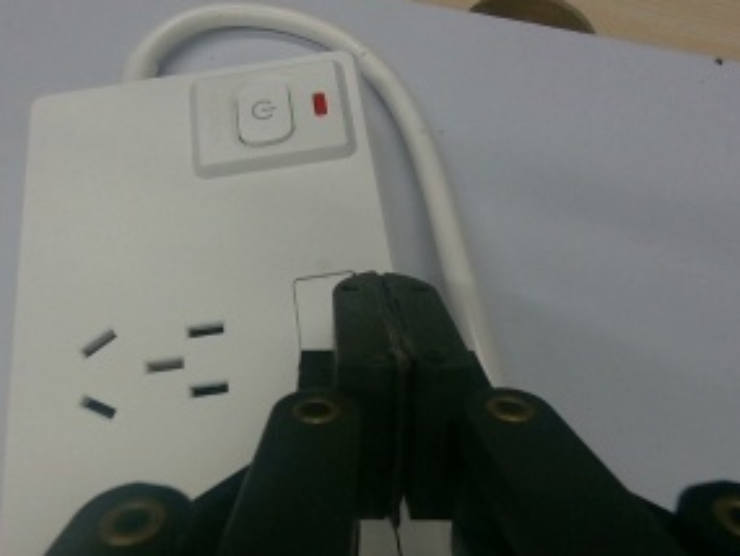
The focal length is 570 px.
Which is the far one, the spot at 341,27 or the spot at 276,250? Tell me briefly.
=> The spot at 341,27, it's more distant.
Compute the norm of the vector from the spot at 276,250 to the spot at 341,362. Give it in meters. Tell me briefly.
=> It's about 0.054 meters.
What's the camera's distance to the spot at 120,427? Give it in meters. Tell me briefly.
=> 0.110 meters or so.
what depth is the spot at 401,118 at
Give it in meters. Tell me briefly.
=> I'd say 0.161 meters.
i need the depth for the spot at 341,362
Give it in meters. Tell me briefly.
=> The spot at 341,362 sits about 0.076 meters away.
